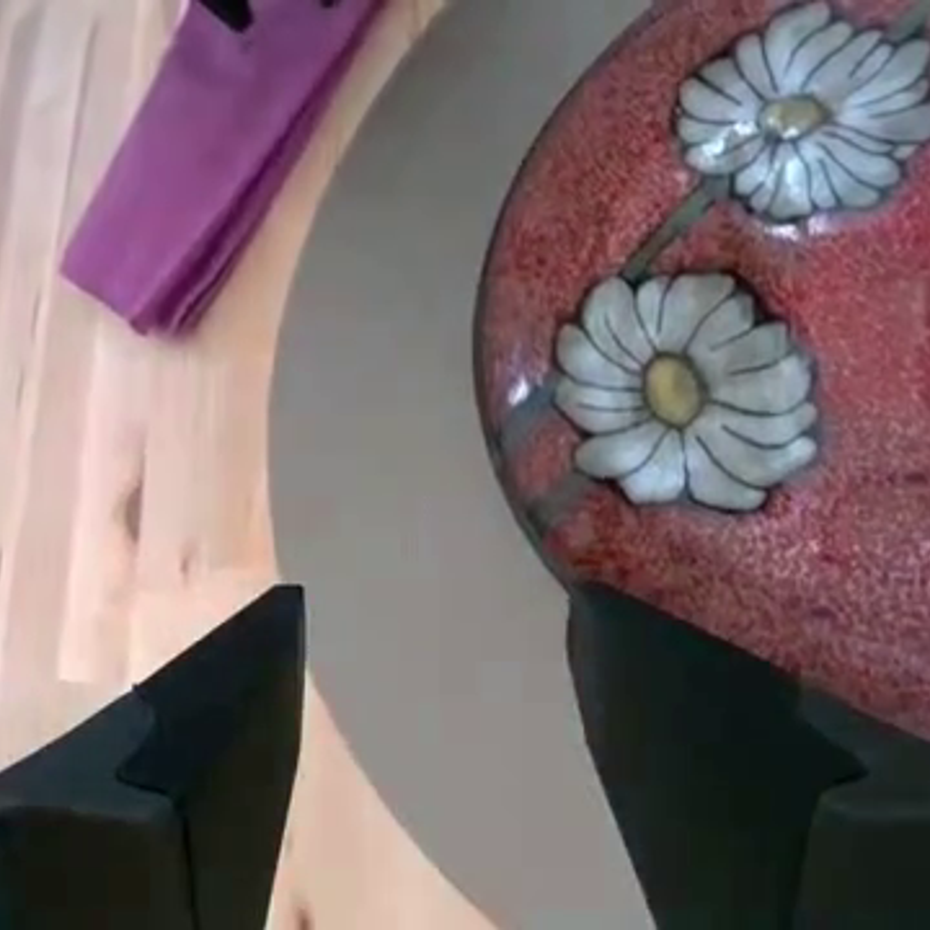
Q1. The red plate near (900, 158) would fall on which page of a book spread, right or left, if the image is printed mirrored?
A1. left

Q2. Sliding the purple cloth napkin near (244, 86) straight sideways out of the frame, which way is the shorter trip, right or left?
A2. left

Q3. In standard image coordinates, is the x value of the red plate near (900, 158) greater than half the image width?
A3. yes

